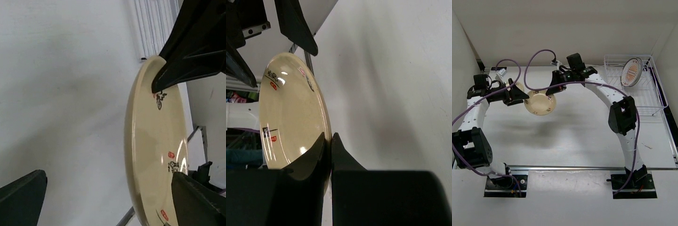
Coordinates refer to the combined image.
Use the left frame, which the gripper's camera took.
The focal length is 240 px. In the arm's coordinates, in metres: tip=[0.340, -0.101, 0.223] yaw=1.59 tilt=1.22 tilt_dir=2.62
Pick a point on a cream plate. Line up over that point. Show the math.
Cream plate: pixel (151, 153)
Going straight down, the gripper lands at: (107, 176)
Offset right in the picture ≈ 0.070 m
Offset up in the picture ≈ 0.016 m
Picture right, in the arm's axes = (cos(yaw), sin(yaw)) = (cos(1.59), sin(1.59)) = (-0.019, 1.000)
Picture up, in the arm's axes = (-sin(yaw), cos(yaw)) = (-1.000, -0.019)
Move = offset right × picture right + offset up × picture up = 0.070 × (-0.019, 1.000) + 0.016 × (-1.000, -0.019) = (-0.017, 0.070) m
Goal = tip + move = (0.340, -0.101) + (-0.017, 0.070) = (0.323, -0.031) m
Length of the move = √((-0.017)² + 0.070²) = 0.072 m
Lined up before the move (within 0.02 m)? 0.072 ≥ 0.02, so no
